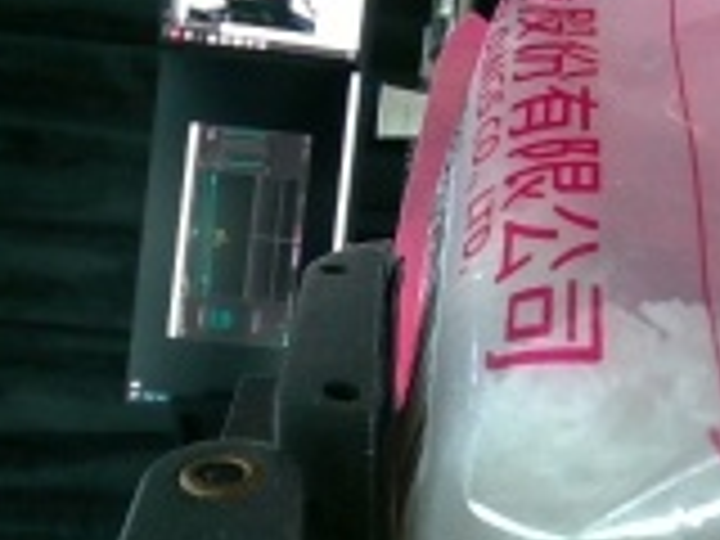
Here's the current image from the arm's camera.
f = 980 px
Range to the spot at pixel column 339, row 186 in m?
Close to 1.9 m.
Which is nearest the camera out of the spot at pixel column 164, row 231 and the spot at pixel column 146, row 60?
The spot at pixel column 164, row 231 sits closer.
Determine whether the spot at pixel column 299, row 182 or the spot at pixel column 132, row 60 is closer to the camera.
I'd say the spot at pixel column 299, row 182.
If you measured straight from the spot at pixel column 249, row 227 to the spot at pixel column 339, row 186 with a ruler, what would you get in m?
Approximately 0.2 m.
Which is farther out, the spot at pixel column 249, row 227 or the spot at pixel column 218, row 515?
The more distant is the spot at pixel column 249, row 227.
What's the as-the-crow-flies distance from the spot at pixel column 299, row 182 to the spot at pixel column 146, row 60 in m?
Approximately 0.7 m.
